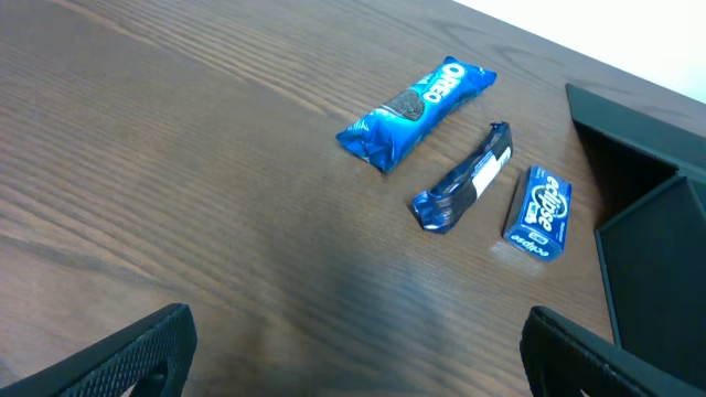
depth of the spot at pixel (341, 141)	11in
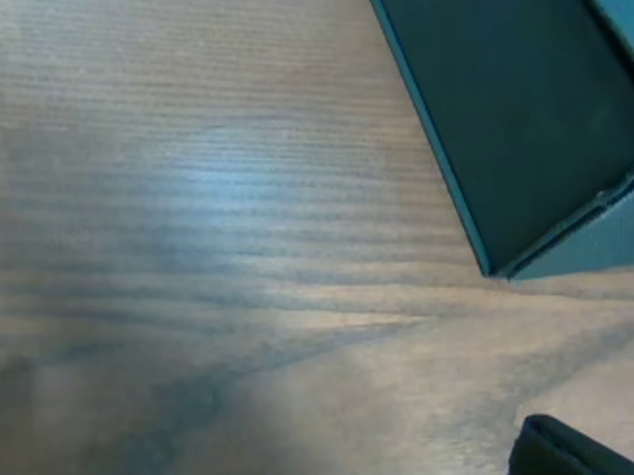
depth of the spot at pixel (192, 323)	8in
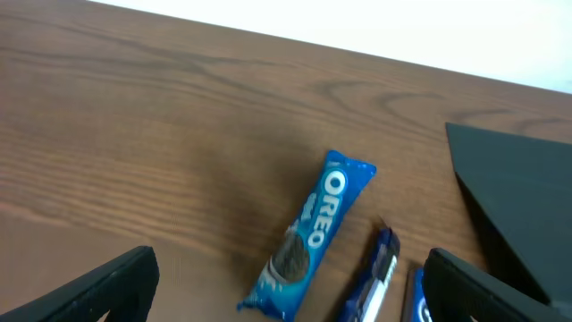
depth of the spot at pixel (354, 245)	12in
